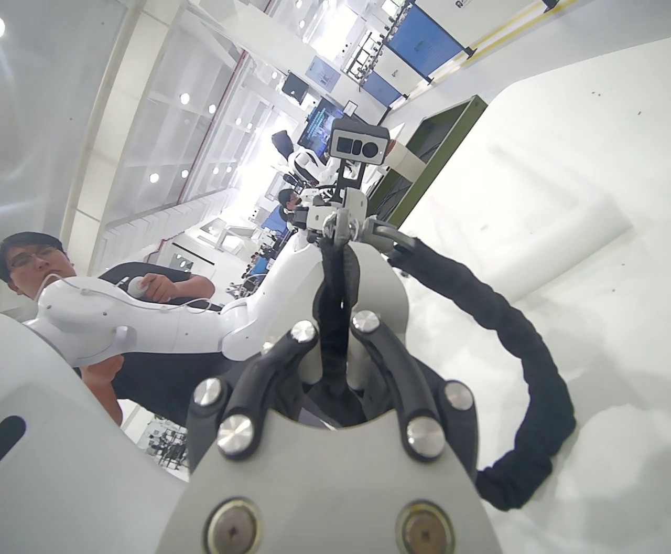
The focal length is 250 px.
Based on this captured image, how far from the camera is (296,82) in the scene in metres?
4.86

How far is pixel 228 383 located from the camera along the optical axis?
77mm

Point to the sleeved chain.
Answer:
[335, 315]

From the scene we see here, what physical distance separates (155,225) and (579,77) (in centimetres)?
656.2

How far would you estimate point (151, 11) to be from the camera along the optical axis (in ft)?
9.44

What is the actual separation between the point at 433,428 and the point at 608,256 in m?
0.28

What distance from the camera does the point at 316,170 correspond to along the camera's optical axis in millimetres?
2292

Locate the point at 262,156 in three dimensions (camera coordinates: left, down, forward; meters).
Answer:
(1.746, -2.813, 6.224)

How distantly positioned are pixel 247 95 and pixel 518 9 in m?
5.42

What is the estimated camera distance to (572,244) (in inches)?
8.86

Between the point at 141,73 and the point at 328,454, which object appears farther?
the point at 141,73

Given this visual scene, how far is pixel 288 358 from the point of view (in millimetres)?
78

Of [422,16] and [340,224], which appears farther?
[422,16]

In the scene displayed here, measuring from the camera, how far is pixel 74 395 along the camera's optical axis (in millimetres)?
263

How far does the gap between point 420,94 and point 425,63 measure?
0.54 meters

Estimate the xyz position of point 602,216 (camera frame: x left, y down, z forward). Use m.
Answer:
(-0.237, -0.047, 0.204)

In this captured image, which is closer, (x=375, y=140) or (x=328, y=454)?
(x=328, y=454)

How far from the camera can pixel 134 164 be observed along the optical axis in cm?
438.1
